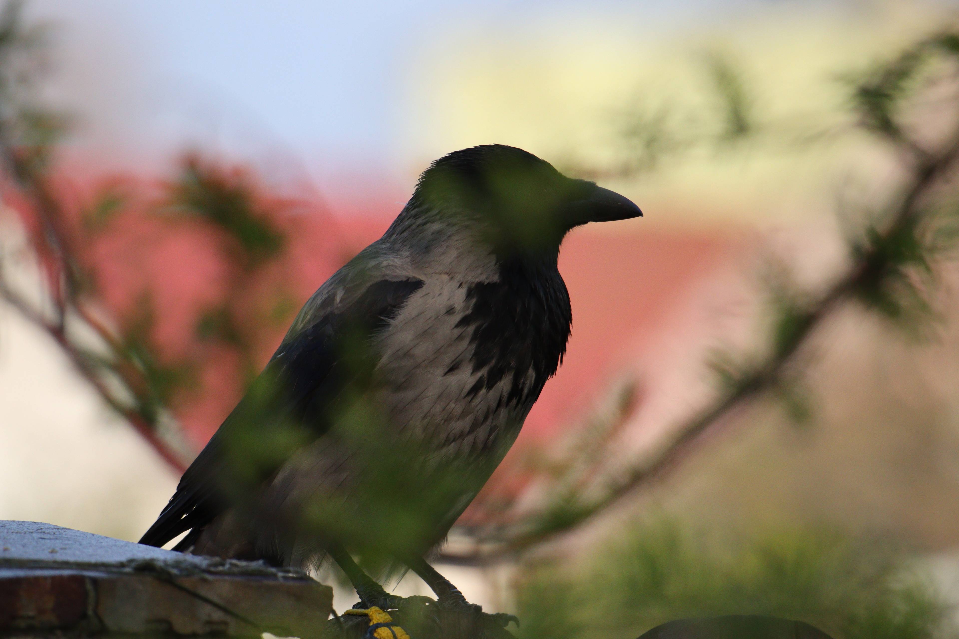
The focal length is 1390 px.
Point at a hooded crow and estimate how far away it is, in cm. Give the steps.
Pixel: (397, 378)
Edges: (251, 559), (562, 175)
Size in pixels = sqrt((562 - 251)^2 + (559 - 175)^2) = 494 px
True size: about 22.0 cm
Depth = focal length * true size / size in pixels = 1390 * 22.0 / 494 = 61.9 cm
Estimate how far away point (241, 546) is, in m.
0.642
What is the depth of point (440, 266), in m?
0.666
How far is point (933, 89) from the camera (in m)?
0.482
